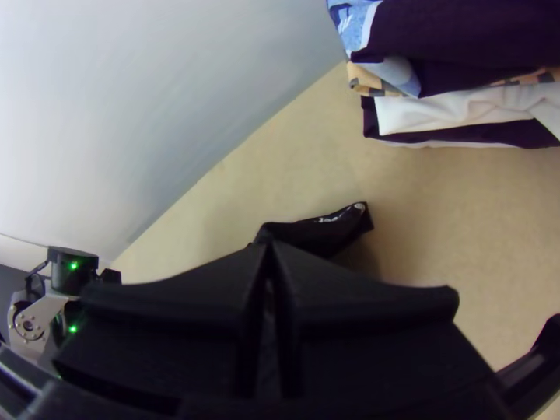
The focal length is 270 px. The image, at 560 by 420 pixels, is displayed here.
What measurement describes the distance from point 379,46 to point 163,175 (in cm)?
63.1

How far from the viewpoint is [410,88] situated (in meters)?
0.14

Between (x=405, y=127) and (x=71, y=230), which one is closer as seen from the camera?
(x=405, y=127)

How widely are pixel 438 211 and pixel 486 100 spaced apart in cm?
12.2

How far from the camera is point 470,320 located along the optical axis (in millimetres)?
184

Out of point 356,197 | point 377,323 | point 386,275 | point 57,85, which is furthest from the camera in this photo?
point 57,85

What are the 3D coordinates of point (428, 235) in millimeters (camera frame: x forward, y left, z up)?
(229, -143, -28)

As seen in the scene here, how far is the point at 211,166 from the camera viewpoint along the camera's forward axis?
2.138ft

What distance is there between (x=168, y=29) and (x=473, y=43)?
0.41 meters

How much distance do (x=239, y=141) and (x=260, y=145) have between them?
217 mm

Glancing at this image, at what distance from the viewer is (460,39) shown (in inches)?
3.38

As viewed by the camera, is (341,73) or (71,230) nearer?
(341,73)

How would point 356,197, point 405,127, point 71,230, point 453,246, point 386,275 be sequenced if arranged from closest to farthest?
point 405,127, point 453,246, point 386,275, point 356,197, point 71,230

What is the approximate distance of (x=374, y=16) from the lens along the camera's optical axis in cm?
10.8

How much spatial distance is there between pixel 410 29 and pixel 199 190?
17.47 inches

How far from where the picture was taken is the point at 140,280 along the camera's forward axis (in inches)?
22.79

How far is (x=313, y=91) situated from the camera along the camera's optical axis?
0.35m

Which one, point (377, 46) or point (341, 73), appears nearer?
point (377, 46)

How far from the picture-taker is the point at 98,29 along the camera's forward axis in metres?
0.27

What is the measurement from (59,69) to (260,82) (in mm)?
393

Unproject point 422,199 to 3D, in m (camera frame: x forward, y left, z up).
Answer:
(0.239, -0.141, 0.007)

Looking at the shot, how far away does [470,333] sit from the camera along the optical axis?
180mm

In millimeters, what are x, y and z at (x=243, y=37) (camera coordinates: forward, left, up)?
(376, 61, 286)
